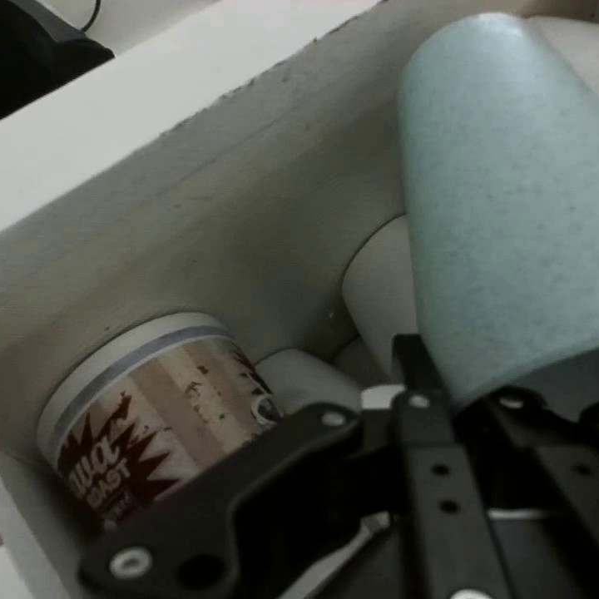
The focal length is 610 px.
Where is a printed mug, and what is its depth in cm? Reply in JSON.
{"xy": [160, 417], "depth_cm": 22.3}
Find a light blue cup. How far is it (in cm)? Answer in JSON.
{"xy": [558, 216], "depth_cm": 13.2}
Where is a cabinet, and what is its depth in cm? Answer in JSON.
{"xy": [184, 199], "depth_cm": 20.9}
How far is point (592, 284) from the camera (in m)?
0.120
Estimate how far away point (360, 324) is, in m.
0.336
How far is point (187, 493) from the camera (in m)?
0.099
